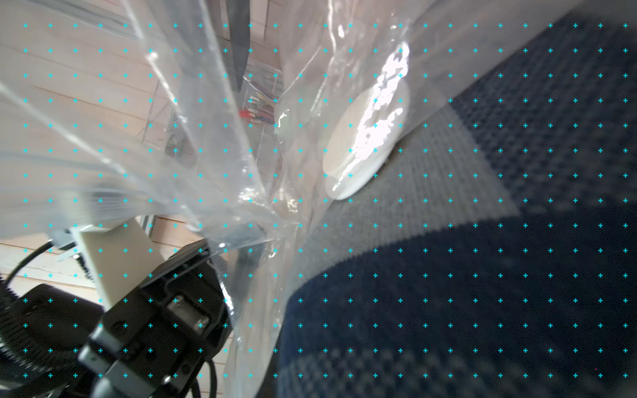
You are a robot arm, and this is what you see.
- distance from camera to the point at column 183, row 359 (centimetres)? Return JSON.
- {"answer_cm": 7.8}
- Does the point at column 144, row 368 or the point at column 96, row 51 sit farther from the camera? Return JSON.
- {"answer": "point at column 96, row 51"}
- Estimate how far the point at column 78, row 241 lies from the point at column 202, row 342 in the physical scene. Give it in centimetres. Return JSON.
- {"answer_cm": 12.3}
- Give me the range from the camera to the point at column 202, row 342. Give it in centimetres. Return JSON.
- {"answer_cm": 9.0}
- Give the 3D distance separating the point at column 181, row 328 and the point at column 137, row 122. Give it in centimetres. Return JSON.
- {"answer_cm": 69.8}
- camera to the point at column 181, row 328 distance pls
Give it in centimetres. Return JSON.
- {"answer_cm": 13.6}
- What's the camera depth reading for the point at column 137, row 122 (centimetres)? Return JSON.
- {"answer_cm": 63.4}
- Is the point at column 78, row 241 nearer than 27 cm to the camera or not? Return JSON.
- {"answer": true}
